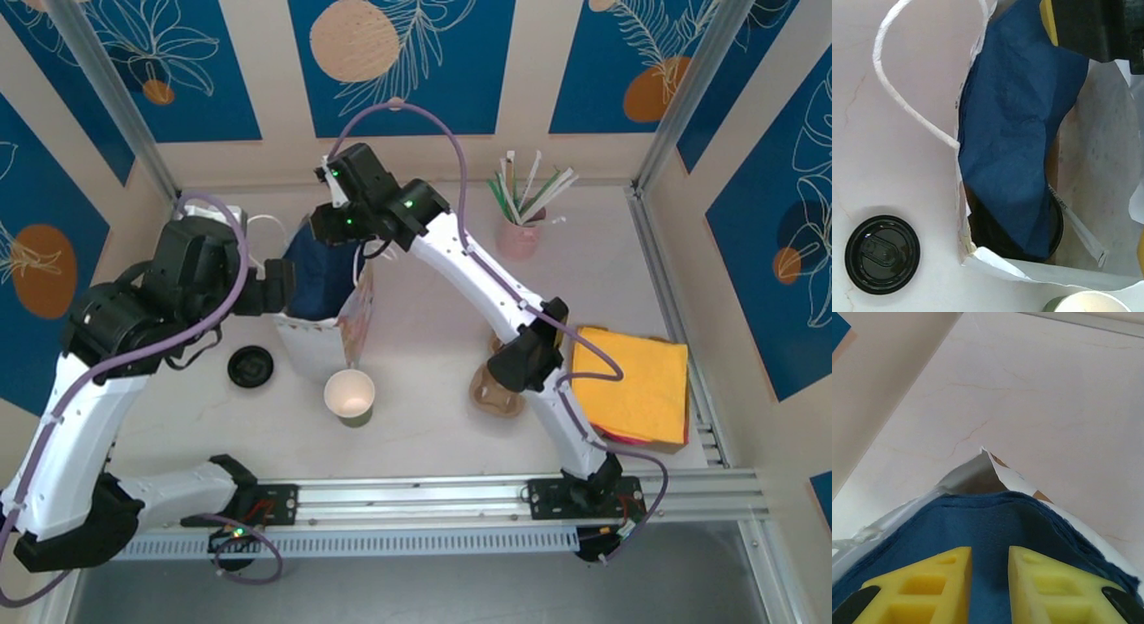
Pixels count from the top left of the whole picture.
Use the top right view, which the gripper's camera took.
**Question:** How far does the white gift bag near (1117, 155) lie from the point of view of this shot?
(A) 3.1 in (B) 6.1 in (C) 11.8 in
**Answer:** (C) 11.8 in

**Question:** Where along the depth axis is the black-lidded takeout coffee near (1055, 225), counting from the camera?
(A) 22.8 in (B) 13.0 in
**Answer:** (B) 13.0 in

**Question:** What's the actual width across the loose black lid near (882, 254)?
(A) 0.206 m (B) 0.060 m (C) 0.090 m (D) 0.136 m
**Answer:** (C) 0.090 m

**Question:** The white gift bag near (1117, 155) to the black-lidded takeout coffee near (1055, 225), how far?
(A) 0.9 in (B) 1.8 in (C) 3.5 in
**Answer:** (C) 3.5 in

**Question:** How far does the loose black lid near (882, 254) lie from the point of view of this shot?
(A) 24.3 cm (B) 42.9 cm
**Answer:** (B) 42.9 cm

